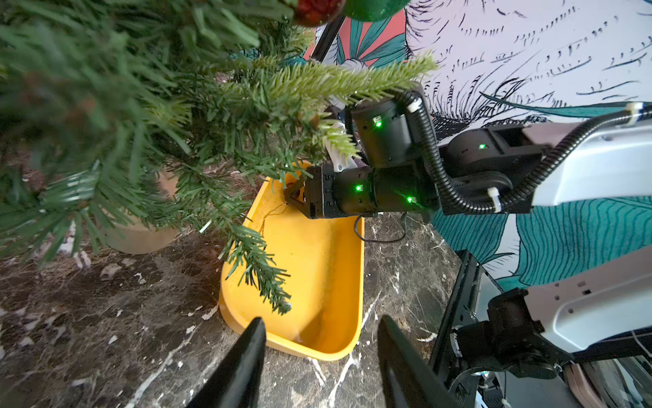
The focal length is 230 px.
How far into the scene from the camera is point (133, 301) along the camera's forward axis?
0.220 m

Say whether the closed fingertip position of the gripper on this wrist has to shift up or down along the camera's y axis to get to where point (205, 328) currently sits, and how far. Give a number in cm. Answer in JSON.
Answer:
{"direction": "down", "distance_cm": 7.7}

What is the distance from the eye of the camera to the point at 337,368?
285mm

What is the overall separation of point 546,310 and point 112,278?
0.494m

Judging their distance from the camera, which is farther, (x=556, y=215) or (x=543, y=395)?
(x=556, y=215)

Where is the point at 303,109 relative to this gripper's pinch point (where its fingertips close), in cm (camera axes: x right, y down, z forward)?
(-0.8, -8.6, 0.2)

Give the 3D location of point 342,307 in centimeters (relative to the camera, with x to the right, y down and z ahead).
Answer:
(2.8, 13.0, 29.1)

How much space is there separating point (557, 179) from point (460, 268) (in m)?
0.462

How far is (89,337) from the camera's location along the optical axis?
19.3 centimetres

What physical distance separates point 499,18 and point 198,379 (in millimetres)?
772

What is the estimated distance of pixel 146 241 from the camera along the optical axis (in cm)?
23.0

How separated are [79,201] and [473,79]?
69.9 cm

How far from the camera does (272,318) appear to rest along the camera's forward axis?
27.4 centimetres

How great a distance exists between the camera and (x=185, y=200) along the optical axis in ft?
0.484

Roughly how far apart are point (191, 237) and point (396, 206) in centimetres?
24.4

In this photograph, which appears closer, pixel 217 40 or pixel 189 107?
pixel 217 40

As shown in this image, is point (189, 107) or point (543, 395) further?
point (543, 395)

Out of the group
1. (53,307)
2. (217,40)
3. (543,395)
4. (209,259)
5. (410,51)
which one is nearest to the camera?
(217,40)

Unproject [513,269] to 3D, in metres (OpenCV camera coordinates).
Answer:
(0.501, 0.172, 0.590)

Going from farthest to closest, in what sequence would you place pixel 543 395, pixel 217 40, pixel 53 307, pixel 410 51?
1. pixel 410 51
2. pixel 543 395
3. pixel 53 307
4. pixel 217 40

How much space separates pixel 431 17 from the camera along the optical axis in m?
0.567

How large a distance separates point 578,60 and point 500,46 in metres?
0.134

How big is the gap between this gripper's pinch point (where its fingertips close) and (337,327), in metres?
0.208

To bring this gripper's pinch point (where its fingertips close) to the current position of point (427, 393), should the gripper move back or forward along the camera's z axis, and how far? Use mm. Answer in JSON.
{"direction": "back", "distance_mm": 37}

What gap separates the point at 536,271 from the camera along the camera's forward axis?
561 millimetres

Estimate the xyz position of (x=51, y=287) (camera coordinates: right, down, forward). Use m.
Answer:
(-0.233, 0.073, 0.197)

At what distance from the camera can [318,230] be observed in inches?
15.39
